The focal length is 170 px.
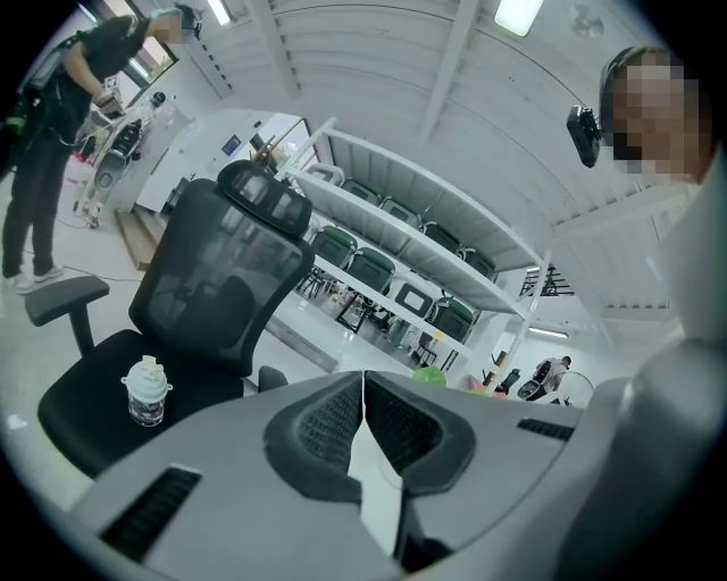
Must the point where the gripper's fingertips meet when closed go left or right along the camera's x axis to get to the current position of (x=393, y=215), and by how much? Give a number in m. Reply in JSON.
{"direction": "right", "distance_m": 0.200}

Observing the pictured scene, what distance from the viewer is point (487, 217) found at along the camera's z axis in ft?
3.144

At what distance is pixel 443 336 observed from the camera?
90.7 cm

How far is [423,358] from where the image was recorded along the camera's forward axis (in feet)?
12.222

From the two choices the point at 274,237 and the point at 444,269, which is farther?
the point at 444,269

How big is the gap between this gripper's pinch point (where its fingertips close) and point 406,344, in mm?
4632

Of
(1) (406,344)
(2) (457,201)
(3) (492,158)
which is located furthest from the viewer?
(1) (406,344)

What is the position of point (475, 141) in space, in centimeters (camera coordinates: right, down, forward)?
(117.6, -151.4, 127.3)

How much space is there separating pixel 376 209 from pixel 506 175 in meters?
1.757

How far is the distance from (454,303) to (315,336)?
93.3 cm

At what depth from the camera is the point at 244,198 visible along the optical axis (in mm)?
474

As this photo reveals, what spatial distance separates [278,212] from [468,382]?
72.95 inches

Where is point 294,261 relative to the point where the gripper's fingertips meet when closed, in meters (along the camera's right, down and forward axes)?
(-0.248, -0.141, 0.475)

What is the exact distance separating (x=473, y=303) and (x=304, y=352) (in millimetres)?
1669

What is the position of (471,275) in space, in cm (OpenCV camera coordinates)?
(66.1, -6.6, 93.3)

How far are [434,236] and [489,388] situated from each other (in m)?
1.092

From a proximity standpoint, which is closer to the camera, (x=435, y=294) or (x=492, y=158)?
(x=435, y=294)

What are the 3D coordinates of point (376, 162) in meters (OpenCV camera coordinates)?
(0.107, -0.934, 1.133)

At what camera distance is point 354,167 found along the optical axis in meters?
1.313

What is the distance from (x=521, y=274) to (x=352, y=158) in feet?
6.389

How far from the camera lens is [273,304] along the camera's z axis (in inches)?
21.69

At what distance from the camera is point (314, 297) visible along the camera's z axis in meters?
4.101

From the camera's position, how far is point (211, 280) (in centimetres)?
44.2

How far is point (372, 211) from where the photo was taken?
95.7 centimetres

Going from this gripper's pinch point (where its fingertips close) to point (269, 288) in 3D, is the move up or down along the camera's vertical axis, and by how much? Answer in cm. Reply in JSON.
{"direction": "up", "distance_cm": 4.4}

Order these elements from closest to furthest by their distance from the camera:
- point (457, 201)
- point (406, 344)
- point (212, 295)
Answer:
1. point (212, 295)
2. point (457, 201)
3. point (406, 344)

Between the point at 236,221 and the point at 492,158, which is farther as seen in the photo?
the point at 492,158
